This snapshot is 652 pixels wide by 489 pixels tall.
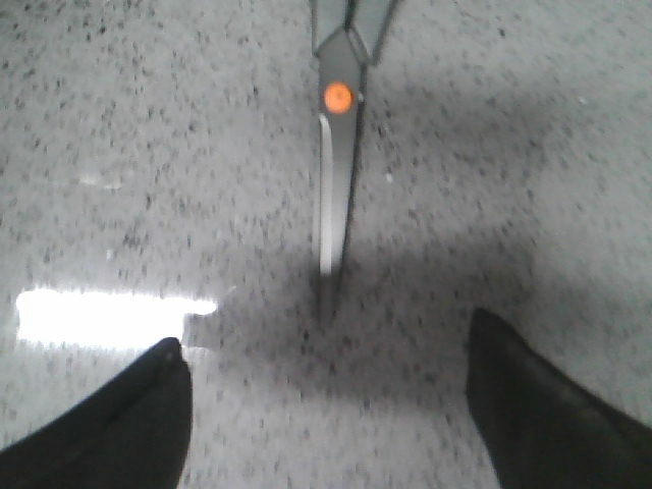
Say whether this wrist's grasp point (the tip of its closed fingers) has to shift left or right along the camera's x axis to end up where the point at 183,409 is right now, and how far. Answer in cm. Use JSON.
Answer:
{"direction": "left", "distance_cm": 3.3}

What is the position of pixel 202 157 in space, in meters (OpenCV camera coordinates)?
(-0.045, -0.028, 0.186)

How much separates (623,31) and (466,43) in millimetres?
62

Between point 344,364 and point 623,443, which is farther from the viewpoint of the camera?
point 344,364

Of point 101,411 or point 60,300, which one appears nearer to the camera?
point 101,411

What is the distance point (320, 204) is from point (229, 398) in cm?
8.0

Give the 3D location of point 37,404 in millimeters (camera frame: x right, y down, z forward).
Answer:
(-103, 62, 183)

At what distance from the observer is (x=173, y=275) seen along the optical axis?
0.609 feet

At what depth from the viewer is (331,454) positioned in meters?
0.188

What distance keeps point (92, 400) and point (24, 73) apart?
0.484ft

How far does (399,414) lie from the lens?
0.621 ft

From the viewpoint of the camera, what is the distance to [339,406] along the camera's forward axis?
188 millimetres

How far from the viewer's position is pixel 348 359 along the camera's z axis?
0.619ft

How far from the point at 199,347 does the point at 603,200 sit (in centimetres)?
16.3

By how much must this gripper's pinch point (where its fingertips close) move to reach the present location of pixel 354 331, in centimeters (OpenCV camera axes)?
(0.9, 0.5, 7.2)

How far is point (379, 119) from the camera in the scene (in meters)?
0.190

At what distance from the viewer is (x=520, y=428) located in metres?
0.092

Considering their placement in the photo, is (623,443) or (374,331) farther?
(374,331)

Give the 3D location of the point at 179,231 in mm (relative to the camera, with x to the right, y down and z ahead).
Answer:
(-53, 0, 186)

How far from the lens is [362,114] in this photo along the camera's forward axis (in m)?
0.189

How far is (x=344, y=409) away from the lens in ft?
0.618

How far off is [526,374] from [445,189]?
0.109 metres

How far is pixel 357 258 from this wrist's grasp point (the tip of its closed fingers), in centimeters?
7.7

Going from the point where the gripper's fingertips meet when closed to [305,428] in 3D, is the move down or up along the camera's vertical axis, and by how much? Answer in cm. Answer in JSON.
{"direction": "down", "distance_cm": 4.1}

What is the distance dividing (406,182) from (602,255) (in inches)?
3.15
